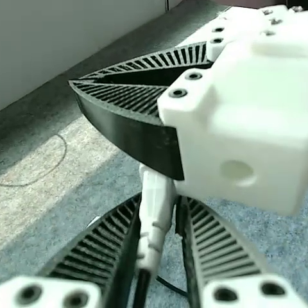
Estimate depth: the surface at (x=203, y=258).
=> 8.7 centimeters
Which one is more in the foreground, the surface at (x=285, y=297) or the white two-prong plug at (x=155, y=215)?
=> the surface at (x=285, y=297)
Distance of the surface at (x=269, y=253) from the lens?
=> 28.2 centimeters
